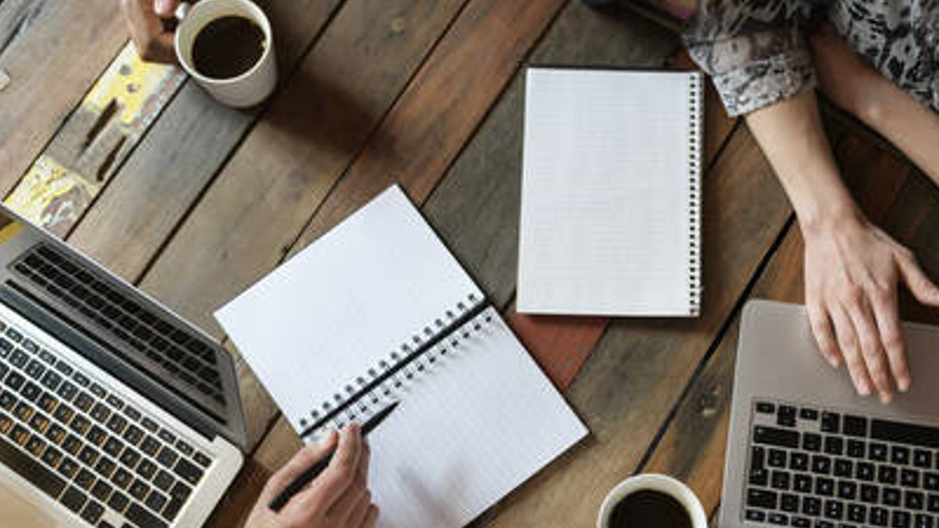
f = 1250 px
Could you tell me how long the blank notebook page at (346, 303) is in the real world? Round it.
It's about 22 centimeters long.
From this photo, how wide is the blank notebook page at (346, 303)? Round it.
The blank notebook page at (346, 303): about 13 centimeters.
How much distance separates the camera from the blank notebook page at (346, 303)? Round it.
Looks like 119 centimeters.
